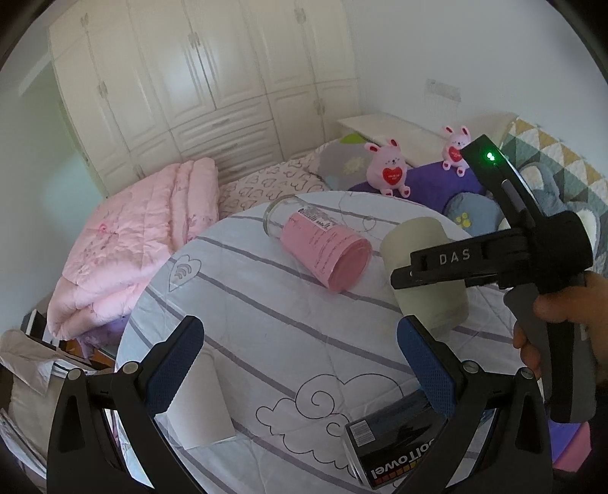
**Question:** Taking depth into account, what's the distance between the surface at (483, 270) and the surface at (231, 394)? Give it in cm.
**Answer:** 24.0 centimeters

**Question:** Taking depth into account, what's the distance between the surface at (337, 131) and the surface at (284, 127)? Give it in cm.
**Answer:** 46.8 centimeters

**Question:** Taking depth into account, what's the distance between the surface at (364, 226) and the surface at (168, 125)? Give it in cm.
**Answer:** 180.0 centimeters

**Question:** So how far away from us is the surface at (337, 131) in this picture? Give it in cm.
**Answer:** 182.9 centimeters

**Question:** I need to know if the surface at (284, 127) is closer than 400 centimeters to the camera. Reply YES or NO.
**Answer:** YES

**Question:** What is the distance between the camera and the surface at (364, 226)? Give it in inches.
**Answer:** 12.8 inches

